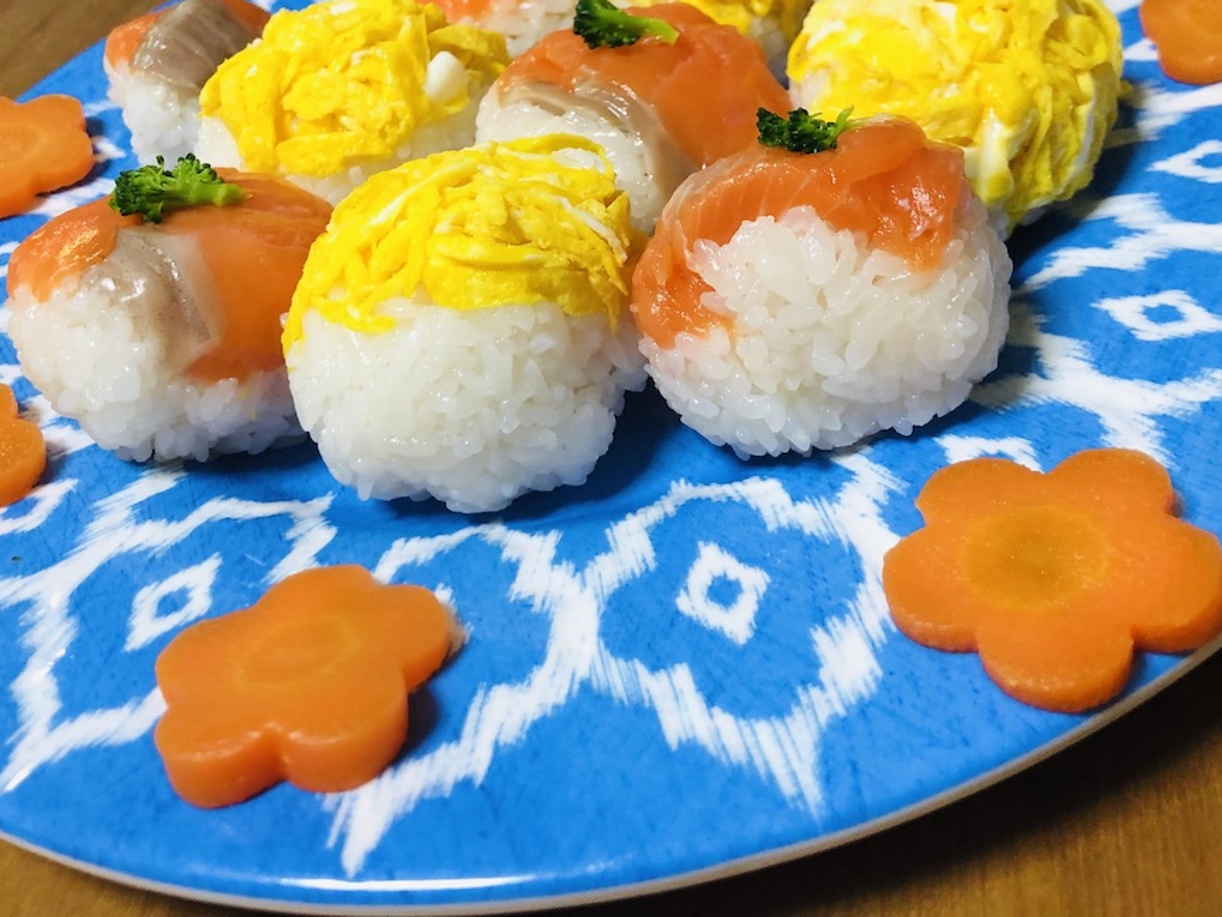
Prompt: Please tell me the depth of the flower-shaped carrot at <1057, 572> as seen from the camera.
Response: 0.193 m

Prompt: Seen from the camera, which is farther off, the green broccoli piece at <171, 188> or the spot at <250, 758>?
Response: The green broccoli piece at <171, 188>

Prompt: What's the camera depth reading for the spot at <1115, 316>?
Response: 0.228 m

Prompt: What's the camera depth reading for the spot at <697, 50>?
Response: 0.265 m

